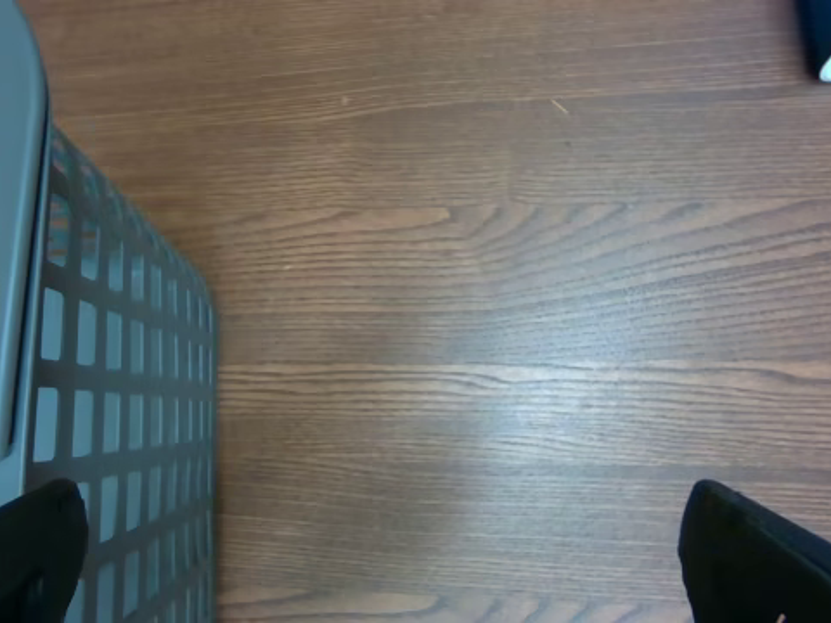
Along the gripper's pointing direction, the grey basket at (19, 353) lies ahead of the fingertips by 6.9 centimetres.
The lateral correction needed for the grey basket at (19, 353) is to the left.
